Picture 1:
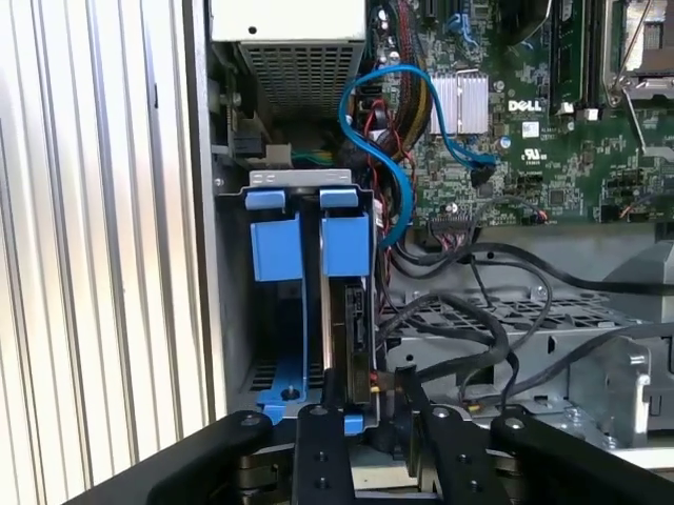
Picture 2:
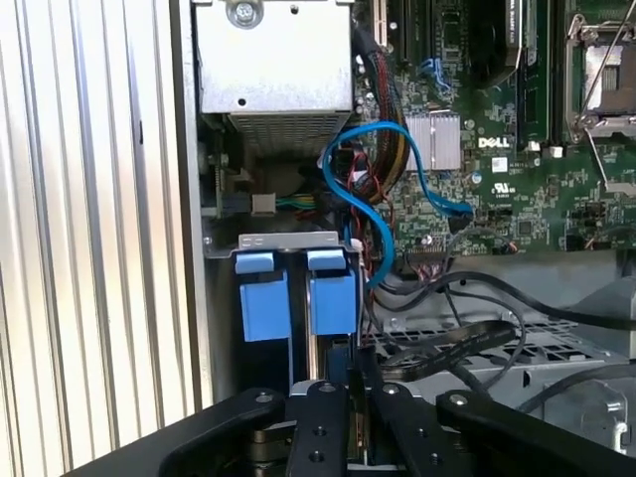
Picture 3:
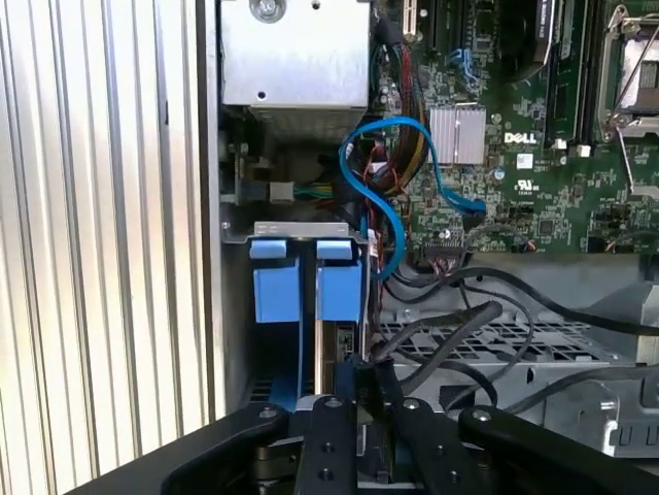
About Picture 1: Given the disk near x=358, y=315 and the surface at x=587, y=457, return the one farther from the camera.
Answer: The disk near x=358, y=315 is the more distant one.
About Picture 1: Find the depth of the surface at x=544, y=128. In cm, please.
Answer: Its depth is about 32.2 centimetres.
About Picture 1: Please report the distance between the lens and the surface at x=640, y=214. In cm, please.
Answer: 33.3 centimetres from the camera.
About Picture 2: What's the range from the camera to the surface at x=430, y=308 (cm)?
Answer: I'd say 33.7 centimetres.
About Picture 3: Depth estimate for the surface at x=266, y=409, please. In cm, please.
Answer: It's about 10.9 centimetres away.
